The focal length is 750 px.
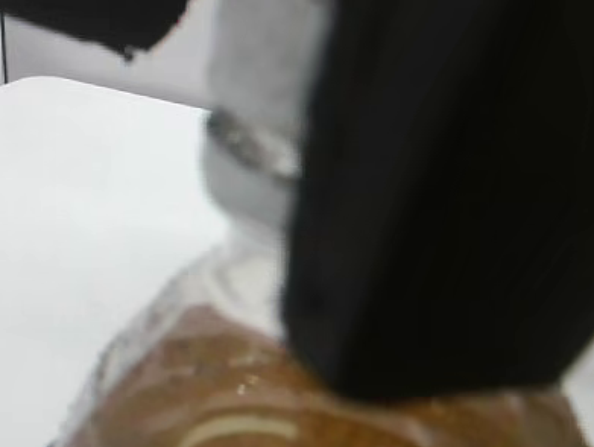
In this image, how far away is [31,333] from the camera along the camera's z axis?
0.363m

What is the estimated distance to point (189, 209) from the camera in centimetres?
50.7

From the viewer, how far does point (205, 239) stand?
0.472 m

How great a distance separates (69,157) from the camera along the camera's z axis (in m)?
0.562

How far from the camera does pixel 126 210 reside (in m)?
0.496

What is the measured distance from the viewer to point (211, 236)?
1.566ft

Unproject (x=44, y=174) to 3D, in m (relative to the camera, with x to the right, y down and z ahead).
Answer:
(-0.179, -0.035, 0.532)

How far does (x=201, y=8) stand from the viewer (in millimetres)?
668

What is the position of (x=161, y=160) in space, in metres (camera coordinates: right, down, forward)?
(-0.105, -0.049, 0.580)

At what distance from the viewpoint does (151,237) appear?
0.466 metres

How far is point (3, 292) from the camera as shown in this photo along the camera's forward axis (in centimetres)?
39.2

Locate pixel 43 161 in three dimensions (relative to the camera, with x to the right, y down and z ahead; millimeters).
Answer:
(-187, -45, 551)
